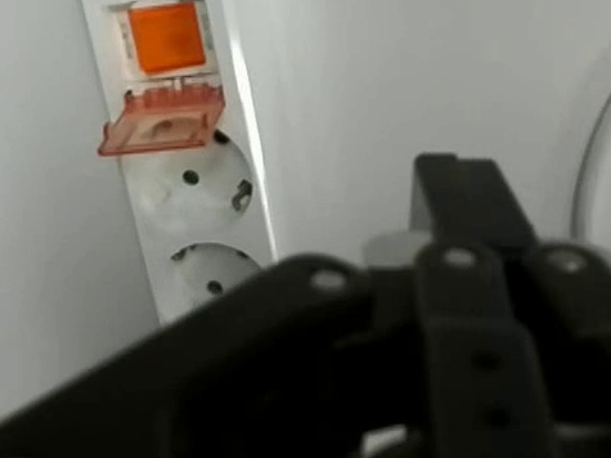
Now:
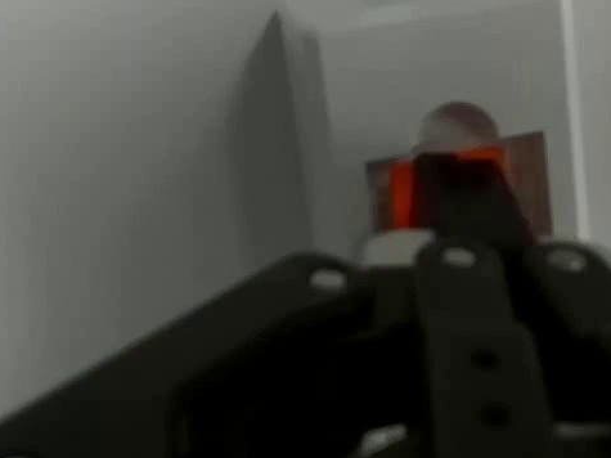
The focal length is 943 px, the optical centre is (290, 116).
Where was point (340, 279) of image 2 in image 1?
on the gripper
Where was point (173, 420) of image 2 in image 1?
on the gripper
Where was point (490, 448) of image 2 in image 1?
on the gripper
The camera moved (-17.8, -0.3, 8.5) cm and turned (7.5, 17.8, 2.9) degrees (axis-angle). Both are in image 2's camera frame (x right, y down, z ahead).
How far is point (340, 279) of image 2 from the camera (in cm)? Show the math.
In image 1: it moves with the camera, so can't triangulate
Estimated depth ~ 12.0 cm
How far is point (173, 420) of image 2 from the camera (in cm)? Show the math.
In image 1: it moves with the camera, so can't triangulate
Estimated depth ~ 9.4 cm
